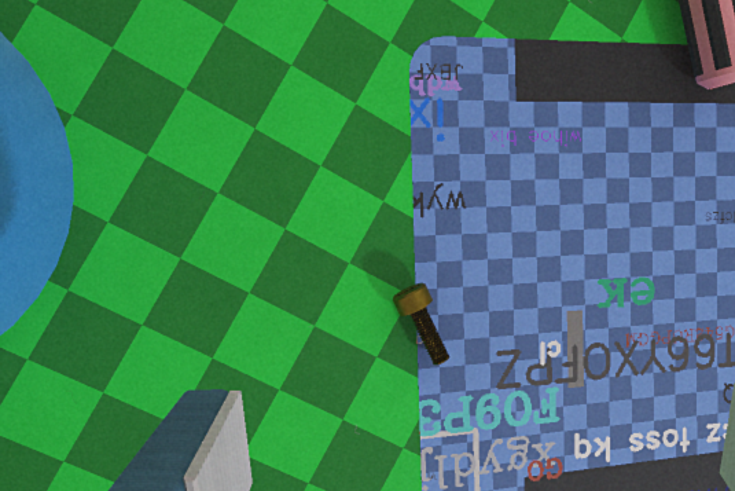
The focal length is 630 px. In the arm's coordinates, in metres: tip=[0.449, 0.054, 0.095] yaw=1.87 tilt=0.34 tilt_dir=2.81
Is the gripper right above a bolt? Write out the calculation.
Bolt: pixel (422, 319)
Spot straight below the gripper: (401, 331)
Gap right in the image ≈ 0.006 m
Gap up in the image ≈ 0.005 m
Image right, in the arm's axes = (cos(yaw), sin(yaw)) = (cos(1.87), sin(1.87)) = (-0.295, 0.956)
Image up, in the arm's axes = (-sin(yaw), cos(yaw)) = (-0.956, -0.295)
Move = gap right * image right + gap up * image up = 0.006 * (-0.295, 0.956) + 0.005 * (-0.956, -0.295) = (-0.007, 0.004) m
Goal = tip + move = (0.449, 0.054) + (-0.007, 0.004) = (0.442, 0.058) m
Distance to move = sqrt((-0.007)^2 + 0.004^2) = 0.008 m
Lined up (within 0.02 m)? 0.008 < 0.02, so yes
